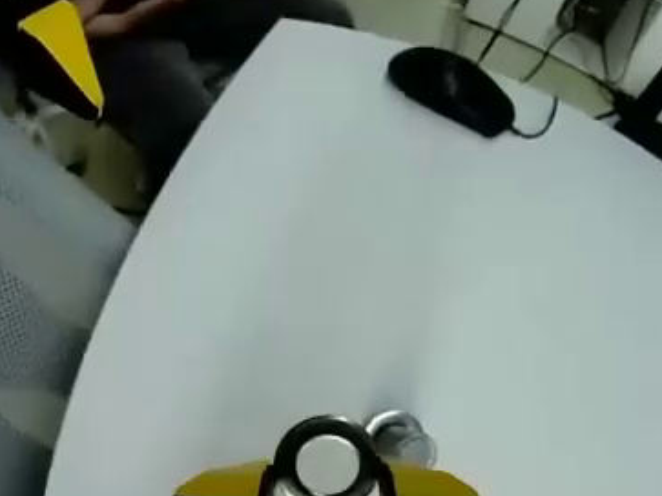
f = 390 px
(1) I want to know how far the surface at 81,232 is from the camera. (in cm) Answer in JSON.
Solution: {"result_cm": 21.5}
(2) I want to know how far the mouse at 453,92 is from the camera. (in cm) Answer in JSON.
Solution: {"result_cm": 28.0}
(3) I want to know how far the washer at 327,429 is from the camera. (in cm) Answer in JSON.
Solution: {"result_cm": 12.2}
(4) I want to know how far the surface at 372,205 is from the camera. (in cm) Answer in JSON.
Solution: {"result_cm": 26.1}
